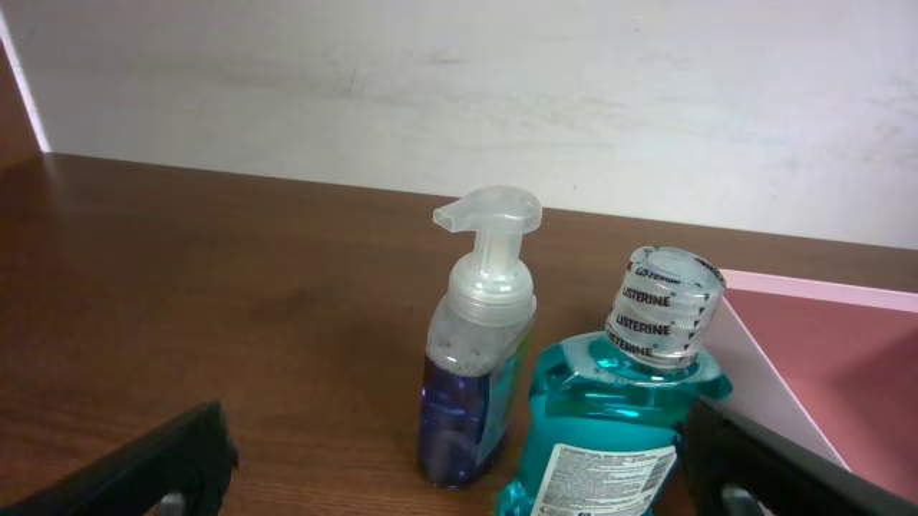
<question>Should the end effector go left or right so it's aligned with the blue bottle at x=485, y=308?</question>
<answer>Right.</answer>
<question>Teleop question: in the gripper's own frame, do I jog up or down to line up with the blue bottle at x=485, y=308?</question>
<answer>Down.</answer>
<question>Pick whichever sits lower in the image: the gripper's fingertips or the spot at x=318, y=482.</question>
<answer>The spot at x=318, y=482.</answer>
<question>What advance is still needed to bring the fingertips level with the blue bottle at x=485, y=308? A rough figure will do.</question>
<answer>About 11 cm.</answer>
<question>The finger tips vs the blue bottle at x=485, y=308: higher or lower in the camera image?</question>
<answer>Lower.</answer>
